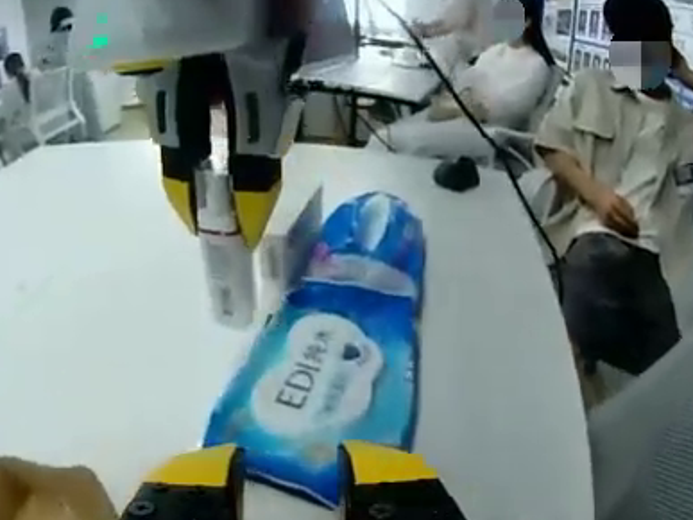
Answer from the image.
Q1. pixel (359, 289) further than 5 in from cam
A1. Yes

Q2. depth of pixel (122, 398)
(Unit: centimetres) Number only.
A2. 24.4

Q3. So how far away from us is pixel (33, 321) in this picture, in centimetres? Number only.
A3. 29.2

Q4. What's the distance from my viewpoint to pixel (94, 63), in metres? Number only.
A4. 0.103

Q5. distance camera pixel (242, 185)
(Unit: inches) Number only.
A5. 7.9

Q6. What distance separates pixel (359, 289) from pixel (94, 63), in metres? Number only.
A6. 0.253

